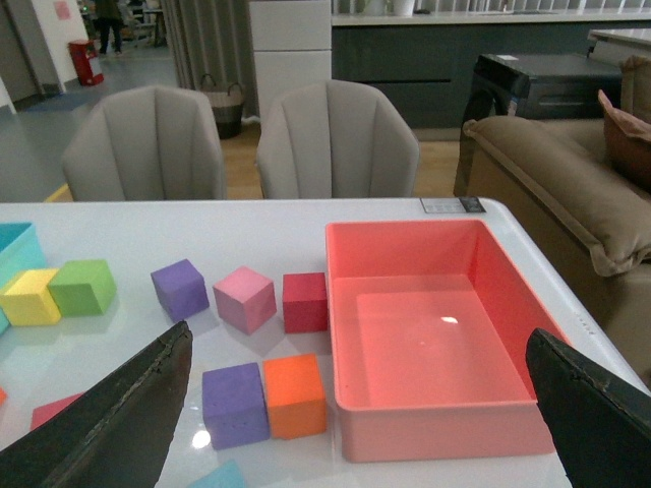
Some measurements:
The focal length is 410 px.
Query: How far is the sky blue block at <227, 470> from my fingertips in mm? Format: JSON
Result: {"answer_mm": 376}
